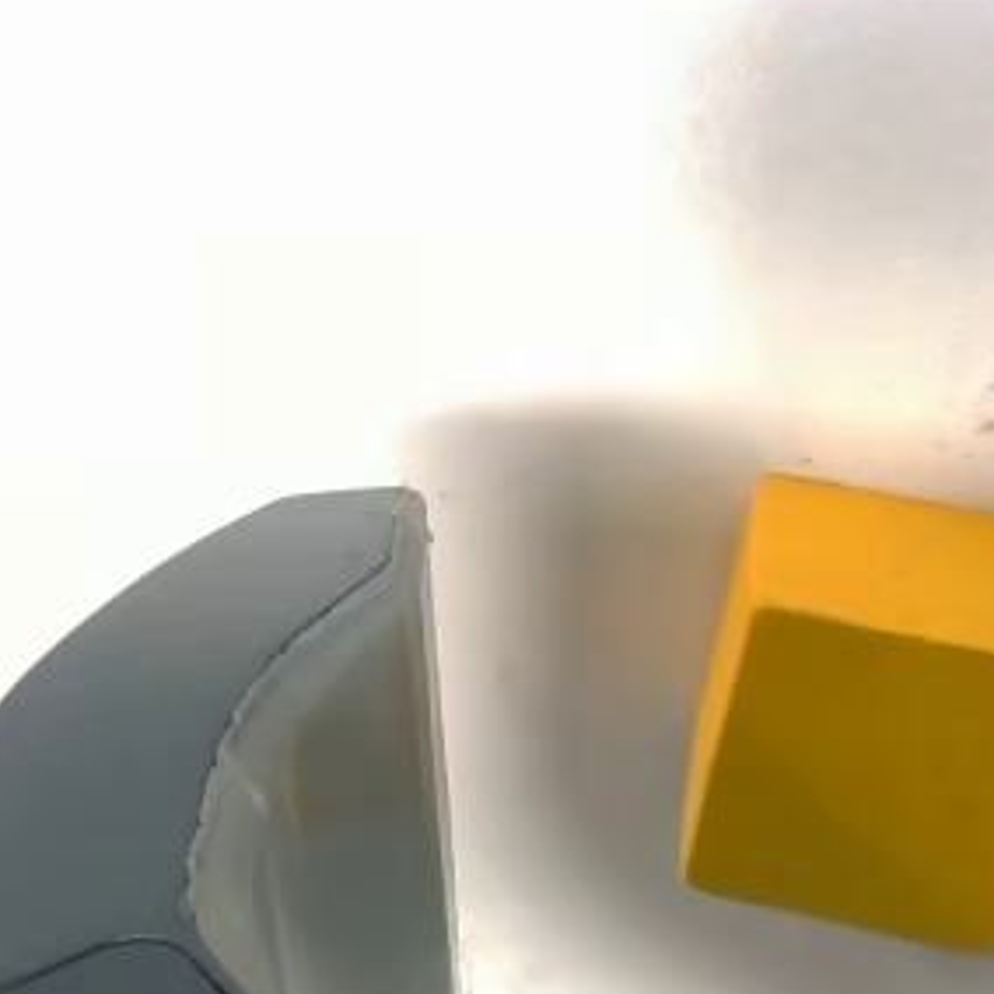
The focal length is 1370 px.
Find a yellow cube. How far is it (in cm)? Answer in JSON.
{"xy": [901, 708], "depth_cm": 15.0}
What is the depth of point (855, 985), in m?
0.219
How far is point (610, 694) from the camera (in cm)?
20.4
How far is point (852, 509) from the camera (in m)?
0.173
